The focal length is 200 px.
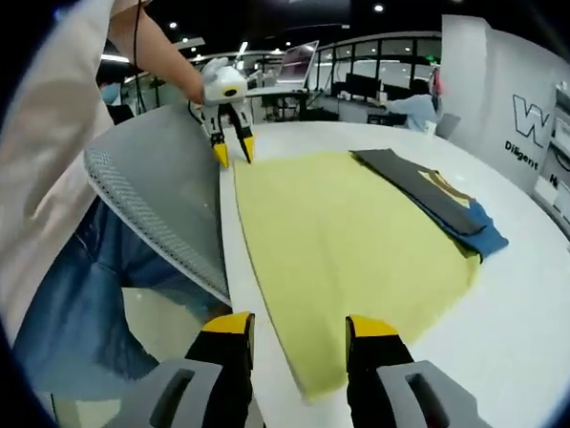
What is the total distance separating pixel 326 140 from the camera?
0.51m

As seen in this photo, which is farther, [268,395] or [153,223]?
[153,223]

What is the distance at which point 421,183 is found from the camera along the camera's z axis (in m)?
0.32

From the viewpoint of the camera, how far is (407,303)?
140mm

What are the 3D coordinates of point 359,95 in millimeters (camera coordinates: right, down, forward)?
(1072, -1785, 2484)

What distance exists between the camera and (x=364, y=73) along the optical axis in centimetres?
382.1

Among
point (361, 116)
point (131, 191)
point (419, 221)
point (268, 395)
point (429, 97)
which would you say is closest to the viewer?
point (268, 395)

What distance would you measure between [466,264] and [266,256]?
23.9 cm

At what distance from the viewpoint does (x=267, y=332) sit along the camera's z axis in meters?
0.13

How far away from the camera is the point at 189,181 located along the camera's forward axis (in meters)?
0.23

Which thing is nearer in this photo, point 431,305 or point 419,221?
point 431,305

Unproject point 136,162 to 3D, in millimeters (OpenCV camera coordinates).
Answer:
(-132, -46, 139)

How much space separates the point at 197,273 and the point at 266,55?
296.05 inches

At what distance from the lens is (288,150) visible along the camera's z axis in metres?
0.44

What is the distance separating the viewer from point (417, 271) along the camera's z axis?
16.7 centimetres

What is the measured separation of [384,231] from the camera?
0.715 ft

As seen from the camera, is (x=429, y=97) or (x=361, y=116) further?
(x=361, y=116)

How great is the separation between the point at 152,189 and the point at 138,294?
4.198ft

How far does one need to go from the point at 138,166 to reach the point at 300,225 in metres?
0.18

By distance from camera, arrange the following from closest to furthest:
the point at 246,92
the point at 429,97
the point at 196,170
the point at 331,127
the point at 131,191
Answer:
the point at 131,191
the point at 196,170
the point at 246,92
the point at 331,127
the point at 429,97

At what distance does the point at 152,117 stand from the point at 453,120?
2472 mm

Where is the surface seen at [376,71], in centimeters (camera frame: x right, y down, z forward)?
(202.8, -332.7, 343.6)

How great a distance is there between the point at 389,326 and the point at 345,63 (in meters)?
6.22
